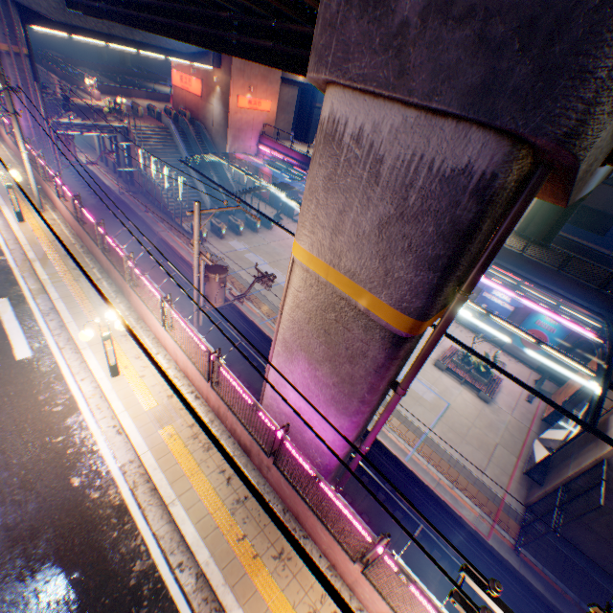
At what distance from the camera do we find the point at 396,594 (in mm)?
5516

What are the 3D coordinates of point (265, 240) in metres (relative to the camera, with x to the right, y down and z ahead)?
(-4.10, -6.62, 30.91)

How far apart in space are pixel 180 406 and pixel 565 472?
1625cm

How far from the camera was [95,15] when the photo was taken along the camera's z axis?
18594mm

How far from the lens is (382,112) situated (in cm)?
445

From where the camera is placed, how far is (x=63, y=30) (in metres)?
22.4

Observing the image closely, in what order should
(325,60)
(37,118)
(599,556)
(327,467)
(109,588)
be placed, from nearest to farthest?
1. (325,60)
2. (109,588)
3. (327,467)
4. (599,556)
5. (37,118)

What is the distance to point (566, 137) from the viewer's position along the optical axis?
324 centimetres

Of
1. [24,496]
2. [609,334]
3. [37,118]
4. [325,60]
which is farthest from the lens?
[37,118]

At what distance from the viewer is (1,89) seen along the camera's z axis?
26.8m

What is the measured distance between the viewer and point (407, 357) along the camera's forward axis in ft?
22.3

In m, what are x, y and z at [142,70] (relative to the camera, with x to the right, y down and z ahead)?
(-36.85, -52.96, 68.75)

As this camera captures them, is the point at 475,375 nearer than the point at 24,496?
No

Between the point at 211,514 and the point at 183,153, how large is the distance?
116 ft

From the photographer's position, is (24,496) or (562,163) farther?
(24,496)

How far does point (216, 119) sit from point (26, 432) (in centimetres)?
3590

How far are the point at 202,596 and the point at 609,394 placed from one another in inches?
751

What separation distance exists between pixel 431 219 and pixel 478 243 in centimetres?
88

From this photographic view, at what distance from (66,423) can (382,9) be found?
412 inches

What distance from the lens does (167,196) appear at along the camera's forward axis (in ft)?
99.8

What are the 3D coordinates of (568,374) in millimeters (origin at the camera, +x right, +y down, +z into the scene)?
(18897, 4871, 22109)

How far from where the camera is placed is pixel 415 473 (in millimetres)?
14969

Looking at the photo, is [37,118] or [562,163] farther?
[37,118]
